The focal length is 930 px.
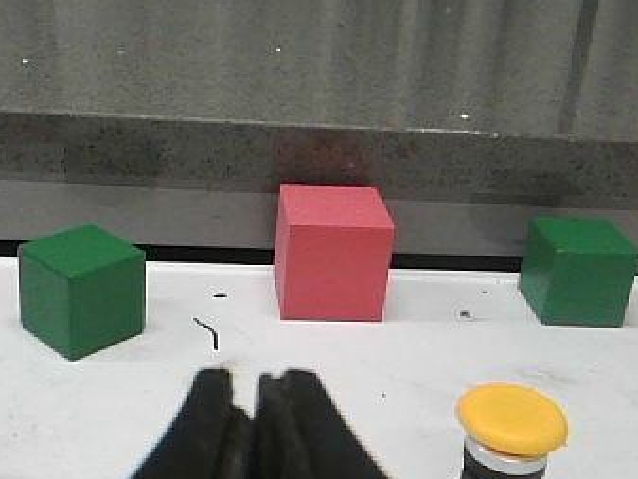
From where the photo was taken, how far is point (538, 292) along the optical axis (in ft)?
1.835

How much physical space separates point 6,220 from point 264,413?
49.0 centimetres

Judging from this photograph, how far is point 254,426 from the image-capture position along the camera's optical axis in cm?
11.8

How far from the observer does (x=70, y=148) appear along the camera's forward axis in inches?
21.57

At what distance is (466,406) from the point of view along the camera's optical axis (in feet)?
1.102

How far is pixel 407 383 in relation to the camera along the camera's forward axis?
1.588ft

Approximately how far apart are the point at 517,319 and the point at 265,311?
5.91 inches

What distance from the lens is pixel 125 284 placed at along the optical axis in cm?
47.9

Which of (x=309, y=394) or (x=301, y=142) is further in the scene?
(x=301, y=142)

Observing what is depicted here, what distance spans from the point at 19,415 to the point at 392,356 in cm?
19.6

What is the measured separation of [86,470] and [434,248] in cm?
29.1

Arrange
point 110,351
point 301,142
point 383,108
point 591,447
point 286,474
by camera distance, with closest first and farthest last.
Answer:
point 286,474 → point 591,447 → point 110,351 → point 301,142 → point 383,108

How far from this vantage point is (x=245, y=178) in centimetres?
56.9

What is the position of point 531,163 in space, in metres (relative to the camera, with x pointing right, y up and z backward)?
(0.131, 0.047, -0.583)

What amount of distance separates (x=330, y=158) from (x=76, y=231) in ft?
0.532

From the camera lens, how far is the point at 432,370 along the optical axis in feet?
1.633

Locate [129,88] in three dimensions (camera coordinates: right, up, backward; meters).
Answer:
(-0.123, 0.098, -0.594)

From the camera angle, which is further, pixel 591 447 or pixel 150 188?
pixel 150 188

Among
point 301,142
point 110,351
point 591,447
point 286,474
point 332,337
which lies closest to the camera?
point 286,474

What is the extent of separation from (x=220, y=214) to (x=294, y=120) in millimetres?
76

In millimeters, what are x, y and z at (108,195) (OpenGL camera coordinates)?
(-130, 27, -566)

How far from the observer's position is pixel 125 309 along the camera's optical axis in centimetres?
48.4
